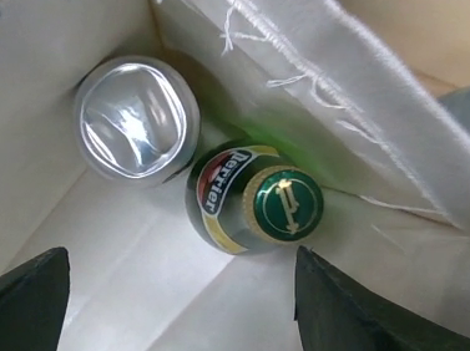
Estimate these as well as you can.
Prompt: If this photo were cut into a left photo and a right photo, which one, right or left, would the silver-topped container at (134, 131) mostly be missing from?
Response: right

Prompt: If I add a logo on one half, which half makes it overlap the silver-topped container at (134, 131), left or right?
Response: left

